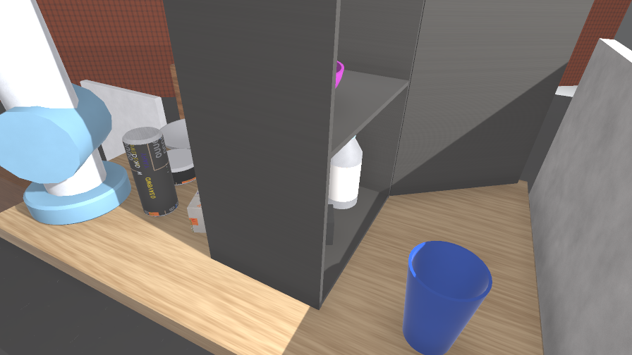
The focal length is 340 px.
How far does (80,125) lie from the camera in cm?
47.7

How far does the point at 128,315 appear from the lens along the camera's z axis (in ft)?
4.663

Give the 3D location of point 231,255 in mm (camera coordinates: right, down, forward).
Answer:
(-109, 100, 437)

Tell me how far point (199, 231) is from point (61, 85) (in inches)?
10.72

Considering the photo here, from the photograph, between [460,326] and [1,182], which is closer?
[460,326]

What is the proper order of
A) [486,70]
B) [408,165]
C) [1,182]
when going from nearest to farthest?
[486,70] → [408,165] → [1,182]

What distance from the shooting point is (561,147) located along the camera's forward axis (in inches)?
21.88

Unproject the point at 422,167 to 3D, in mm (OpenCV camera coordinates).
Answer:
(181, -16, 581)

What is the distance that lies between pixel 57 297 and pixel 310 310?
1.606m

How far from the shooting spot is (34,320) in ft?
4.565

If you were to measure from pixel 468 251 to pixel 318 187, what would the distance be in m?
0.169

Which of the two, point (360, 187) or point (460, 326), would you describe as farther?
point (360, 187)

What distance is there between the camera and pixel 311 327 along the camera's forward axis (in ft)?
1.253

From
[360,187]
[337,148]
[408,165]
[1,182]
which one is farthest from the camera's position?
[1,182]

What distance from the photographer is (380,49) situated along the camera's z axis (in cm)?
48.6

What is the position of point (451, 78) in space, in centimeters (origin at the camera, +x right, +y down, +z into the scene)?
(19.9, -14.6, 50.1)

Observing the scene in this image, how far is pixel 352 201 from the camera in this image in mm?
556

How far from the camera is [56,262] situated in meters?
0.468

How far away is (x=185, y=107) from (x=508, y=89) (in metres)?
0.477

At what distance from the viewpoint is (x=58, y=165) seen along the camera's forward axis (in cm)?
47.1

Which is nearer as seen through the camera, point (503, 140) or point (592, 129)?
point (592, 129)

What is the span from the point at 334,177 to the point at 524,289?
0.964 ft

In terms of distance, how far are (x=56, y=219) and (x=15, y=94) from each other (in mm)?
183
